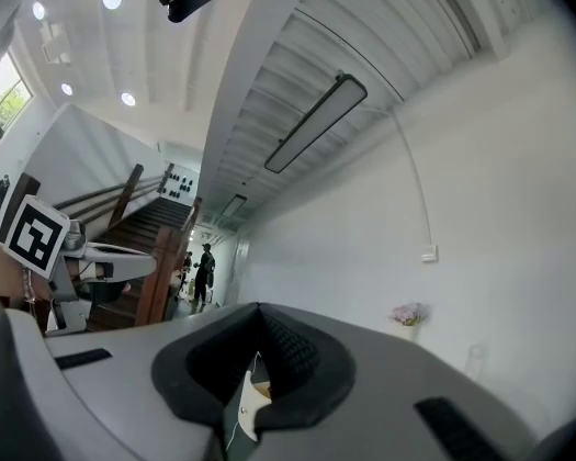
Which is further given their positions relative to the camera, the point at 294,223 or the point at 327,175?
the point at 294,223

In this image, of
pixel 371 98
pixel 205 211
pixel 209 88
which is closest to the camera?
pixel 371 98

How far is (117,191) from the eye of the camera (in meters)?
2.070

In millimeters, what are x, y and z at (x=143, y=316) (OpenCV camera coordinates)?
(-898, 572, 750)

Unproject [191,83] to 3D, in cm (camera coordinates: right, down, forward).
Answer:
(-140.5, -227.6, 173.7)

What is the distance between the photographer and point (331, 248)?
154.6 centimetres

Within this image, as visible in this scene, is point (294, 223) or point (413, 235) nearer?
point (413, 235)

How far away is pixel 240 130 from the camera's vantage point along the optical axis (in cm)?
170.2

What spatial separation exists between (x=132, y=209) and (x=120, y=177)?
97.4cm

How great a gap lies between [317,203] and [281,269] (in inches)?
38.38

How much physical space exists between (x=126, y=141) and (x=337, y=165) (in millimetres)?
3403

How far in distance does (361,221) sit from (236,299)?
3.077 meters

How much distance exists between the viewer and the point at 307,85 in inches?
45.91

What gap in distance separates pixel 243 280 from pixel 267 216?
143.7 cm

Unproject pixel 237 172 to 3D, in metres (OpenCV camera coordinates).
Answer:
(-0.821, -0.960, 2.553)

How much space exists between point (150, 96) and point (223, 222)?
355.2 cm

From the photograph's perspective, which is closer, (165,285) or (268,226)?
(165,285)

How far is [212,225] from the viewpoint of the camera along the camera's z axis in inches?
180.38

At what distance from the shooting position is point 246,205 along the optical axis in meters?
3.737

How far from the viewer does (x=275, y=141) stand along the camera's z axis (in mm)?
1853

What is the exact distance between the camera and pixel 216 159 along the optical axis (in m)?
1.950

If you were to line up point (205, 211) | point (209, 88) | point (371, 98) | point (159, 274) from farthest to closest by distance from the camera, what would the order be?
point (205, 211)
point (209, 88)
point (371, 98)
point (159, 274)

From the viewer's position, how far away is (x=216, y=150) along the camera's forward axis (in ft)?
5.847
